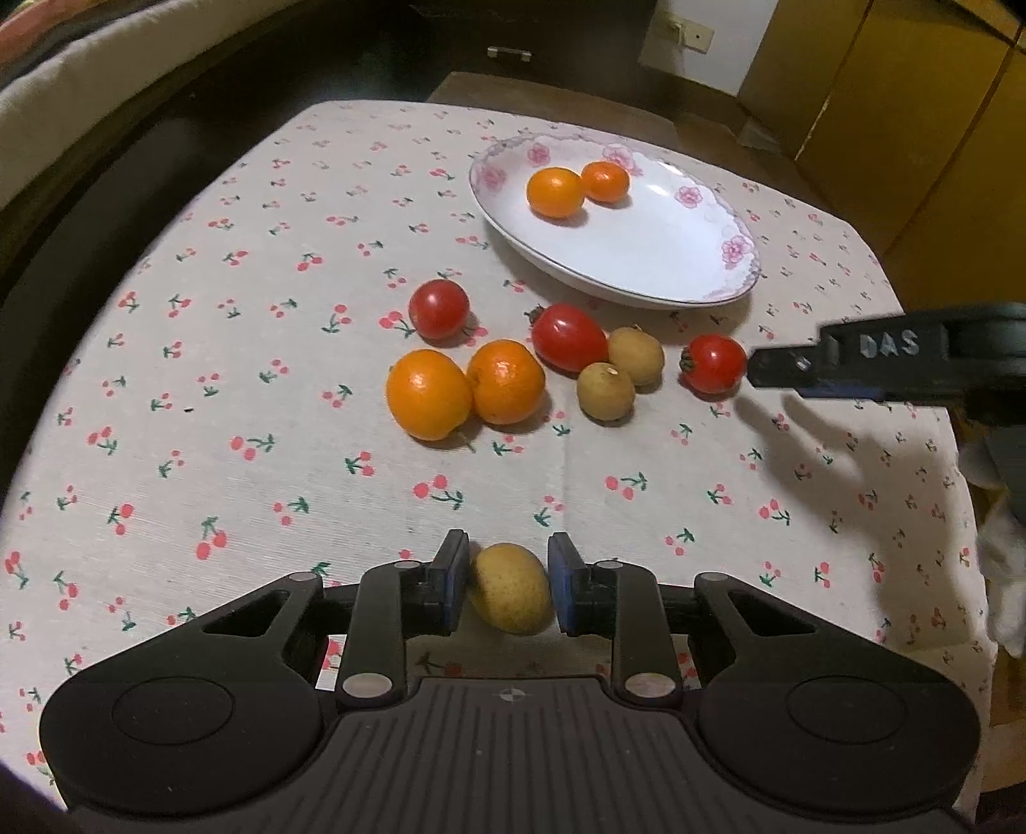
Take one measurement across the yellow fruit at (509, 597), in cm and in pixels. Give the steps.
Physical span ≈ 2.9 cm
Endpoints: (501, 543), (515, 634)
Span in pixels = √((515 − 501)² + (634 − 543)²) = 92 px
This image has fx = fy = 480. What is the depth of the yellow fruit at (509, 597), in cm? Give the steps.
Distance = focal length × physical span / span in pixels = 480 × 2.9 / 92 = 15.1 cm
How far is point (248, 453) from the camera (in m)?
0.180
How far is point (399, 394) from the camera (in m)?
0.180
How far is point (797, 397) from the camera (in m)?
0.255
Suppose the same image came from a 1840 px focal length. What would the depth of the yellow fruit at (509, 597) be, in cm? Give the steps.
Distance = focal length × physical span / span in pixels = 1840 × 2.9 / 92 = 58.0 cm
